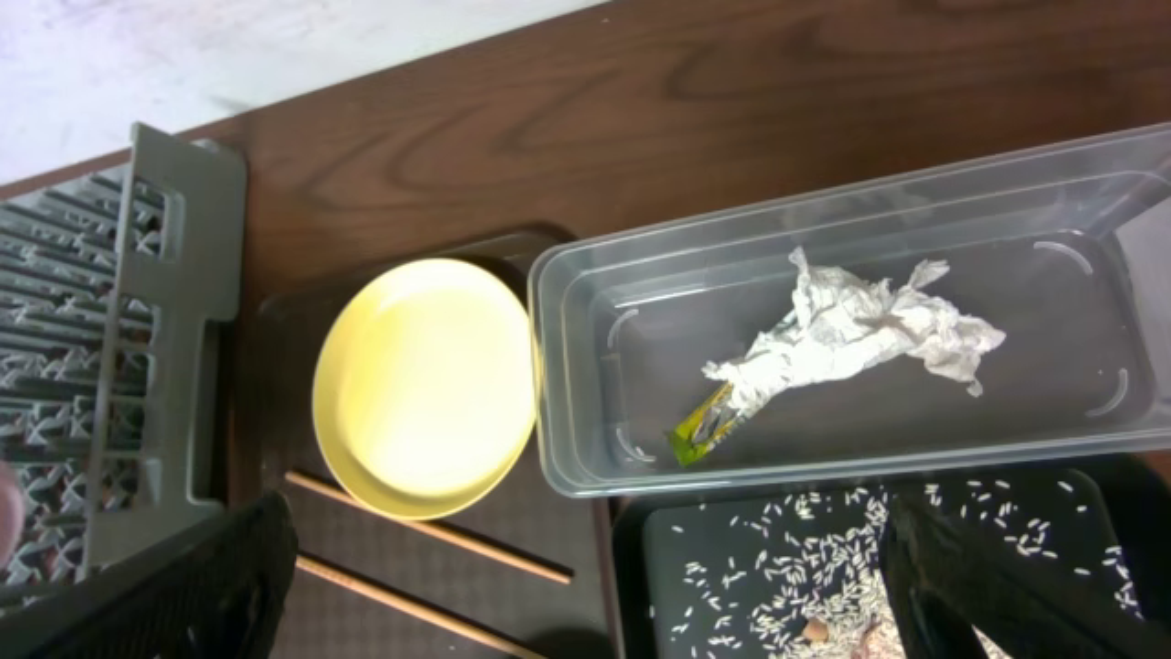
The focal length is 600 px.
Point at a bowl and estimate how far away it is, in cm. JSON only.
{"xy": [425, 399], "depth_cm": 43.9}
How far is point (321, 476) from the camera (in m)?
0.455
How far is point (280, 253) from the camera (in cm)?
52.0
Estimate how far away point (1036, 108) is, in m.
0.357
